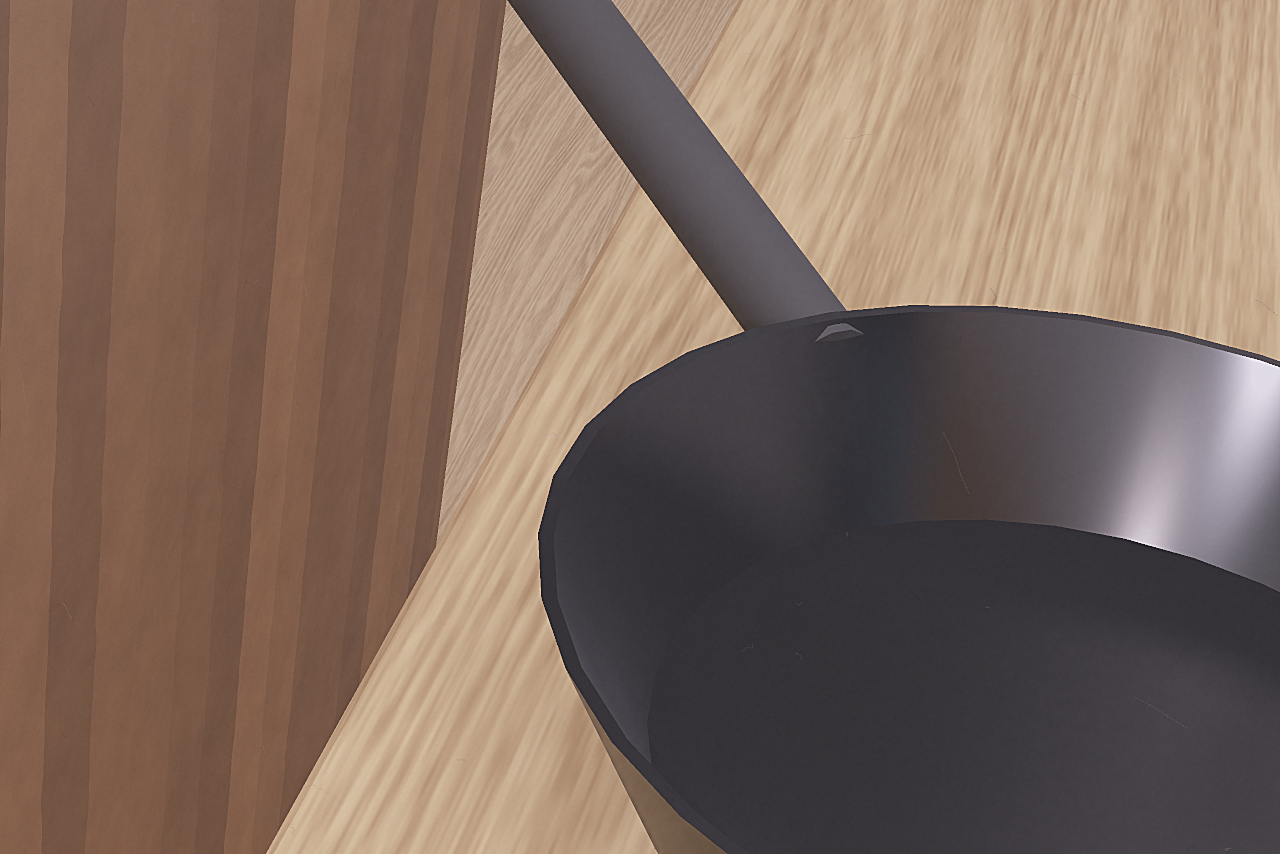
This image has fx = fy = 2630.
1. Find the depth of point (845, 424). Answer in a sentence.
The picture puts point (845, 424) at a depth of 590 mm.
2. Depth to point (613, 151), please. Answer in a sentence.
Point (613, 151) has a depth from the camera of 2824 mm.
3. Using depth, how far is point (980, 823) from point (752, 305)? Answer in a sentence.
The estimated distance from point (752, 305) to point (980, 823) is 143 mm.
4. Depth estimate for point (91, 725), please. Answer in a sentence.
The camera sees point (91, 725) at a depth of 1332 mm.
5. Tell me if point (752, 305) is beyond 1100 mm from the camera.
No
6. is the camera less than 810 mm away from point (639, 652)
Yes
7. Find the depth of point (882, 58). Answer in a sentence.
In camera coordinates, point (882, 58) has a depth of 835 mm.
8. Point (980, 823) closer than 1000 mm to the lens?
Yes
